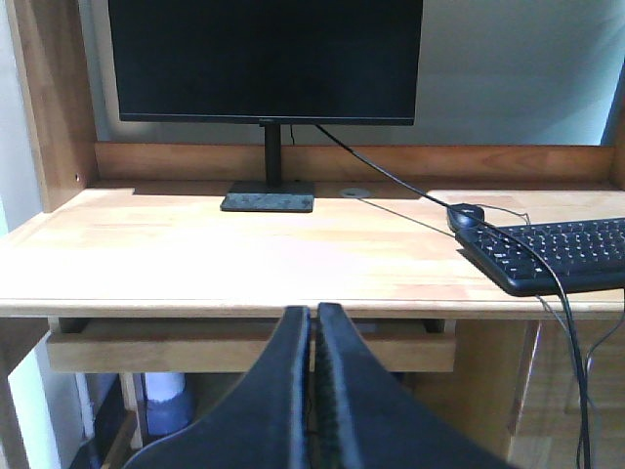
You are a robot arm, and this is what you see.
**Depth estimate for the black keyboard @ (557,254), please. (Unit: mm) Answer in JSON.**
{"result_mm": 685}

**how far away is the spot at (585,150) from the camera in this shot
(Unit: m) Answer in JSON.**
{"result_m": 1.141}

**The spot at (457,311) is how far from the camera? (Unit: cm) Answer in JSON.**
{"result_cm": 61.2}

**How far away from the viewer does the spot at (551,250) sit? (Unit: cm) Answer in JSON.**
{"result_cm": 69.3}

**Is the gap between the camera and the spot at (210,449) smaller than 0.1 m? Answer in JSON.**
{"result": true}

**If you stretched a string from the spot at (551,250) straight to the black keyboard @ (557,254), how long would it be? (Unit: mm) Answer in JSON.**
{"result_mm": 10}

